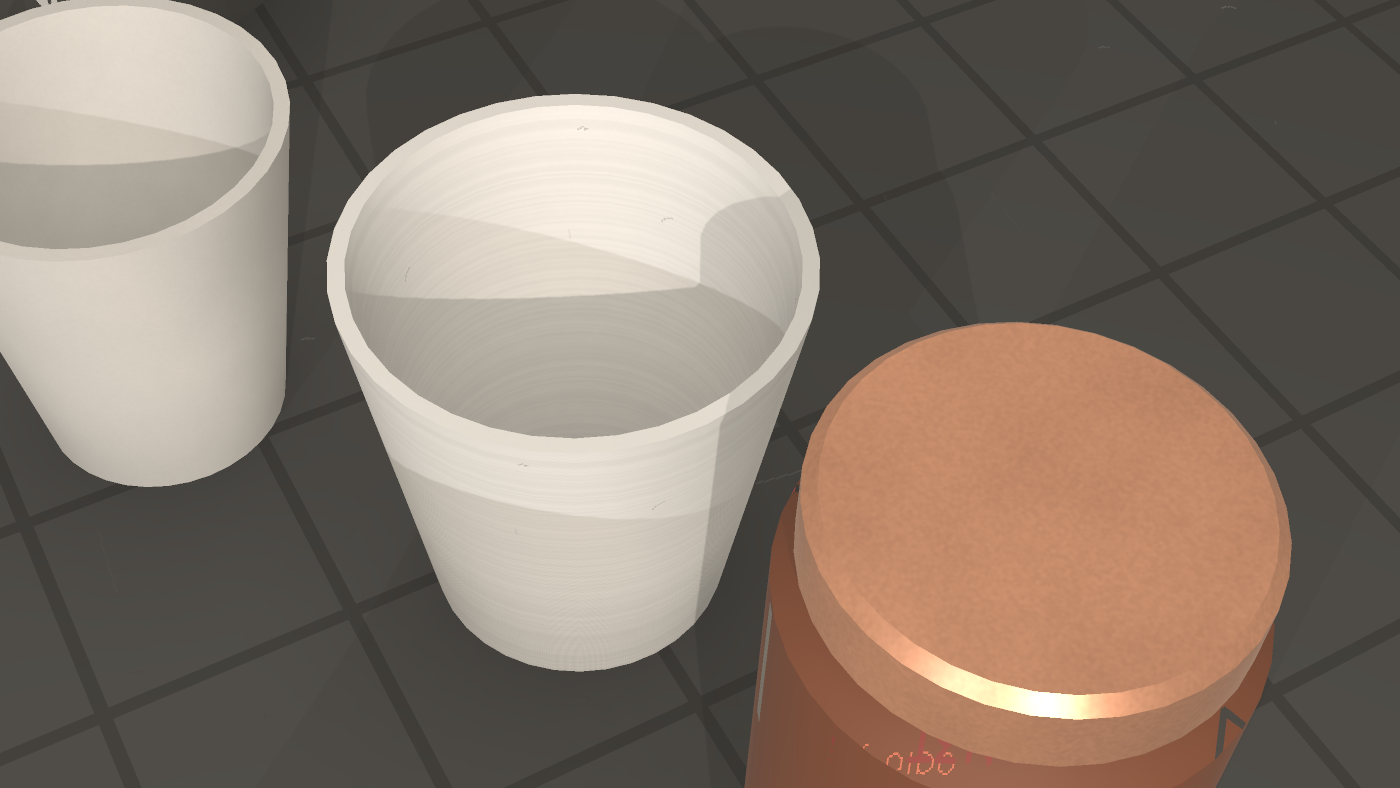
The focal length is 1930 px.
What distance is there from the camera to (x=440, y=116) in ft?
1.57

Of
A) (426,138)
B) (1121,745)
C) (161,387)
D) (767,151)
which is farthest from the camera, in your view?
(767,151)

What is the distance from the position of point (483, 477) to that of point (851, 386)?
8.7 centimetres

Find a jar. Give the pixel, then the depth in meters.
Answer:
(1019, 574), 0.230 meters

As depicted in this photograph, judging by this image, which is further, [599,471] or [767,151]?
[767,151]

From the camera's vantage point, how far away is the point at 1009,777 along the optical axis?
0.761 ft

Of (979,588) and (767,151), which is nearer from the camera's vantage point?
(979,588)

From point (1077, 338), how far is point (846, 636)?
0.05m

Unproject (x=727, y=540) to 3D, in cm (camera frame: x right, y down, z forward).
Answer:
(0.5, 2.8, 36.5)

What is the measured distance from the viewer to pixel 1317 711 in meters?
0.38

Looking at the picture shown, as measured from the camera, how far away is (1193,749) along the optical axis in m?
0.24

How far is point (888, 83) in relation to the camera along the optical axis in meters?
0.49

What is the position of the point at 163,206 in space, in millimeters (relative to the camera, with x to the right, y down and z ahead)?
(-114, -40, 411)

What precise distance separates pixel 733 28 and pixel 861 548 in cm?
29.4

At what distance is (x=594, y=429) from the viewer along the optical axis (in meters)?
0.41

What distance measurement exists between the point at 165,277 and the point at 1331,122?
0.973 ft

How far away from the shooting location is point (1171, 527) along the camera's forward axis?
0.24 metres

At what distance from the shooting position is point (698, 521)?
340 mm
